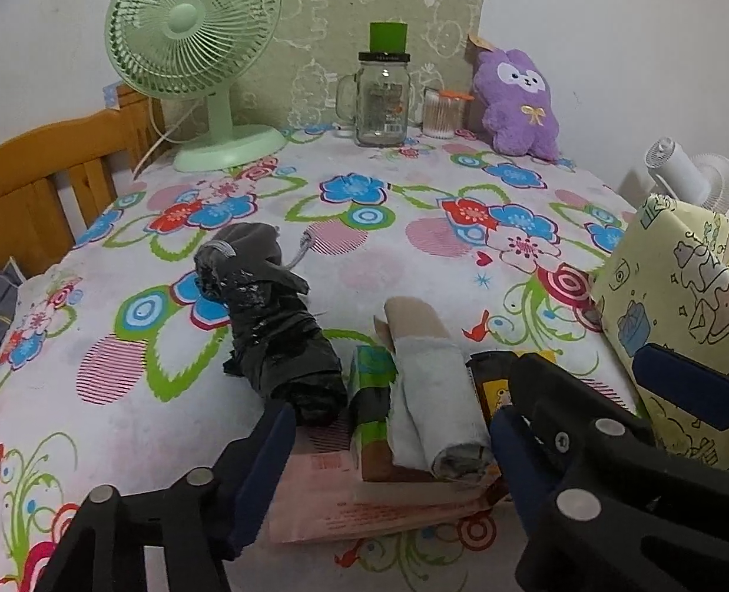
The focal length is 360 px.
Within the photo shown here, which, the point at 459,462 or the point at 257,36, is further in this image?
the point at 257,36

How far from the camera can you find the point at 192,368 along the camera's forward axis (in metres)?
0.19

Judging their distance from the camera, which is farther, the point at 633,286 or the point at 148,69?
the point at 148,69

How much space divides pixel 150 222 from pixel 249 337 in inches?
9.79

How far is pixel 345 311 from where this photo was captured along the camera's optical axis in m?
0.23

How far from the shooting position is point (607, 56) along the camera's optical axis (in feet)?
1.63

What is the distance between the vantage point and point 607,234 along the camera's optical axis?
0.32 m

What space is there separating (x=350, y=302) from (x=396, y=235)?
0.299 feet

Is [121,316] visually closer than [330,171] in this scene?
Yes

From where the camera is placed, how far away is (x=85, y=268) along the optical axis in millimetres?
270

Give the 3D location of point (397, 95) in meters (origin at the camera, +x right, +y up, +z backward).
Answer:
(0.040, 0.276, -0.443)

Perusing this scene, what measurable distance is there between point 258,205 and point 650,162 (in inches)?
30.02

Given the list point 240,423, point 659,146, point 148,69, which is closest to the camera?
point 240,423

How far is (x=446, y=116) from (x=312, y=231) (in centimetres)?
36.4

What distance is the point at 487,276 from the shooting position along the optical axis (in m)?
0.26

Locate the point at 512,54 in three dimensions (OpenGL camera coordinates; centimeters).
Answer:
(24.9, 43.2, -49.7)

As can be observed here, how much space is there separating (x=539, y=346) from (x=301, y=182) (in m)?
0.30

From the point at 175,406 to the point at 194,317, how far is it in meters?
0.07

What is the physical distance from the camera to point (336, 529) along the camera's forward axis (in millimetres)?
120

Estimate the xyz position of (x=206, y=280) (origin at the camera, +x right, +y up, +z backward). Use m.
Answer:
(-0.104, 0.011, -0.223)

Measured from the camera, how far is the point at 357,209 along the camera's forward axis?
333 mm

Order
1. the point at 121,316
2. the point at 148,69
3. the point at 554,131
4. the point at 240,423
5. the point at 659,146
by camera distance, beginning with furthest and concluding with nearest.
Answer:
the point at 659,146
the point at 554,131
the point at 148,69
the point at 121,316
the point at 240,423

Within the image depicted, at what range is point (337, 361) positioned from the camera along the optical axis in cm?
17.3
